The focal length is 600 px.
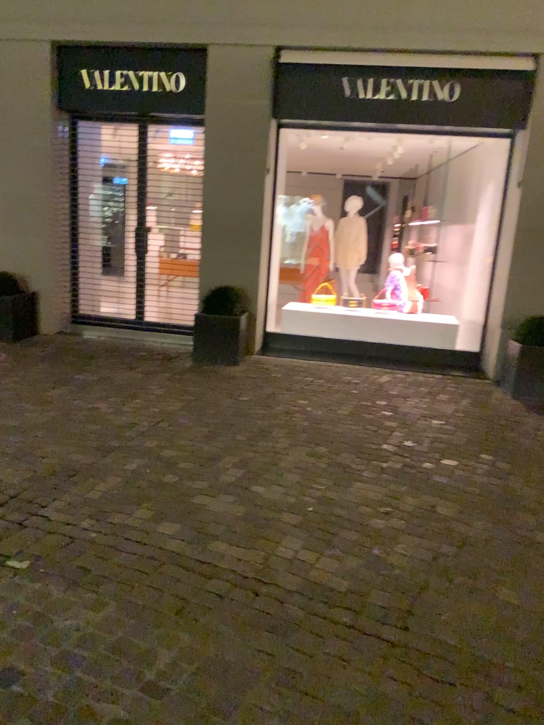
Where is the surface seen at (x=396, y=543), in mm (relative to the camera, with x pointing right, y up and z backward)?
(590, -889, -2828)

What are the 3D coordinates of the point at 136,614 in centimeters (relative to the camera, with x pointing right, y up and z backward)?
(-49, -94, -218)

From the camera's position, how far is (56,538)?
268 centimetres

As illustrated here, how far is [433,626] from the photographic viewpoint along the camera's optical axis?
225cm

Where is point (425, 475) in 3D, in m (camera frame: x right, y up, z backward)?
(0.92, -0.73, -3.61)

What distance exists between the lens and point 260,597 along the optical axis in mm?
2348

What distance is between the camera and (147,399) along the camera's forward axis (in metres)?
4.70

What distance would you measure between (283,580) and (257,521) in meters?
0.50

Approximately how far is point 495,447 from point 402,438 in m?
0.63

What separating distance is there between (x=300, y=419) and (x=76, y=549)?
2.18 meters

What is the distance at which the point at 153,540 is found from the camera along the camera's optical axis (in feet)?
8.91

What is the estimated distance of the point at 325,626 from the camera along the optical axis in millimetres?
2207

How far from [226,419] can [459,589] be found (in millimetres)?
2231

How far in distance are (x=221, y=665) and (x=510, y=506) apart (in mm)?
1962

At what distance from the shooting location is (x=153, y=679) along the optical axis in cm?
186

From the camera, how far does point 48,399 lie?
4.56m

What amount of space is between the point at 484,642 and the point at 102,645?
1.34 metres

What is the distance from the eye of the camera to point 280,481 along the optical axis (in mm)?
3412
